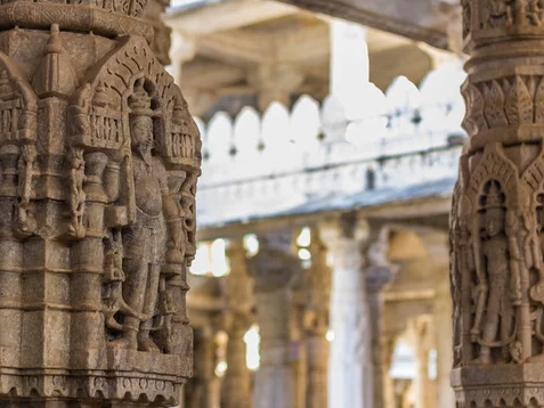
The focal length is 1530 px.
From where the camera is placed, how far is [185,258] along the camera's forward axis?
6025 mm

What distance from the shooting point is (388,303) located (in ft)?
94.5

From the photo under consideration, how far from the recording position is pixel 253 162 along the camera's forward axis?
23849 millimetres

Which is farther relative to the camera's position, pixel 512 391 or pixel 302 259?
pixel 302 259

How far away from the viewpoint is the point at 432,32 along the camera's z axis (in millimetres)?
15443

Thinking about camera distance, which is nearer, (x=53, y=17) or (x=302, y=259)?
(x=53, y=17)

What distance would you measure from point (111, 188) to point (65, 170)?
0.63 ft

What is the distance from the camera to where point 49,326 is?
553 cm

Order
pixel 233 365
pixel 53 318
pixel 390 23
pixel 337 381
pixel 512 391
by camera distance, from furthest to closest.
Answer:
pixel 233 365, pixel 337 381, pixel 390 23, pixel 512 391, pixel 53 318

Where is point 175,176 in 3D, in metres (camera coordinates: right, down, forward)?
(-0.39, -0.11, 6.07)

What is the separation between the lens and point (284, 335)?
24755 millimetres

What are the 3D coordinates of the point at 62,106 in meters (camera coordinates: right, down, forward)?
(-0.78, -0.36, 5.66)

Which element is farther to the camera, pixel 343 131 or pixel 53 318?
pixel 343 131

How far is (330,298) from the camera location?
78.2ft

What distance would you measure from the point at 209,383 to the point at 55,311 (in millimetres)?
26772

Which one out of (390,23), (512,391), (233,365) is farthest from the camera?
(233,365)

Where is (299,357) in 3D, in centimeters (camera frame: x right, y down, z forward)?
(49, 274, 2719)

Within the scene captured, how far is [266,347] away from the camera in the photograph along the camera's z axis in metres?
24.9

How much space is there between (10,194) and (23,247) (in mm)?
210

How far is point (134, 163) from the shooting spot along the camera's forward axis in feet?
19.2

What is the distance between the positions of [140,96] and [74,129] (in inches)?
15.5

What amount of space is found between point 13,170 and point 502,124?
13.4 feet

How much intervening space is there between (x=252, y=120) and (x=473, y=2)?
14840 millimetres
